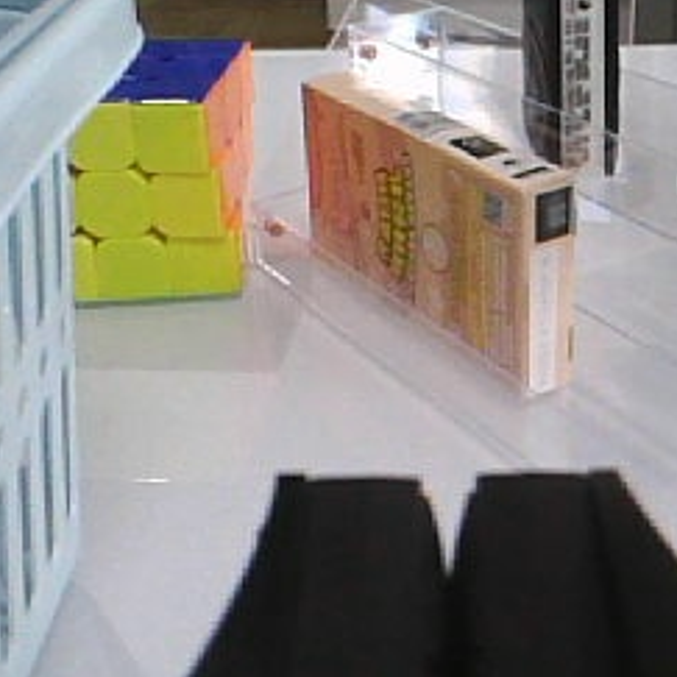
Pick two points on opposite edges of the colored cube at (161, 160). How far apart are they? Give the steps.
Physical size ≈ 11.6 cm
Edge pixels: (161, 40), (161, 296)
Size in pixels = 296 − 40 = 256 px
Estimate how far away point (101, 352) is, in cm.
54.7
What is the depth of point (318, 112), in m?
0.579
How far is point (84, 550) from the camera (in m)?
0.429
